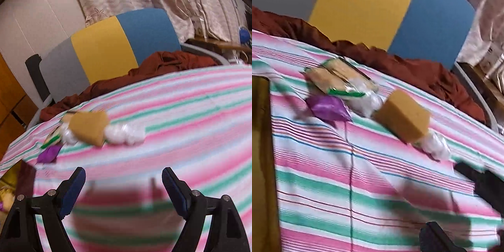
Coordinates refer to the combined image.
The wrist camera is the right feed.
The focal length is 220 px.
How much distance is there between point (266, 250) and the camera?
150 millimetres

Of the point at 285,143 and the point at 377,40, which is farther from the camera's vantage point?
the point at 377,40

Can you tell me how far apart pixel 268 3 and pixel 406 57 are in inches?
26.40

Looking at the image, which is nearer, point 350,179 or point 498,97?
point 350,179

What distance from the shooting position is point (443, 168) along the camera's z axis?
373mm

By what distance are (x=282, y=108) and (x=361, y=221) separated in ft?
0.58

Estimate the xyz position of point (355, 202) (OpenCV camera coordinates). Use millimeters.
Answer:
(-24, 85, 232)

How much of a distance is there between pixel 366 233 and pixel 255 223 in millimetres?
117

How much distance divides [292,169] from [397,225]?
13.8cm

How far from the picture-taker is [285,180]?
0.21m

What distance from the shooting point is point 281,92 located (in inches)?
11.23

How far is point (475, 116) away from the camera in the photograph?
2.636ft

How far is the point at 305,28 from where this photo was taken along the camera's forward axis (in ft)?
1.64

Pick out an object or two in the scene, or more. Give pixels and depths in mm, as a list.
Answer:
- gold tray (257, 129): 230 mm
- desk (365, 212): 231 mm

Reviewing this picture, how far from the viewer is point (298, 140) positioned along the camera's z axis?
25.0cm

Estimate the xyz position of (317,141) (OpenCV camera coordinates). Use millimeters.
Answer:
(-75, 18, 264)

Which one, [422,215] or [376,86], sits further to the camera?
[376,86]

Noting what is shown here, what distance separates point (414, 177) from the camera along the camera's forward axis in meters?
0.31
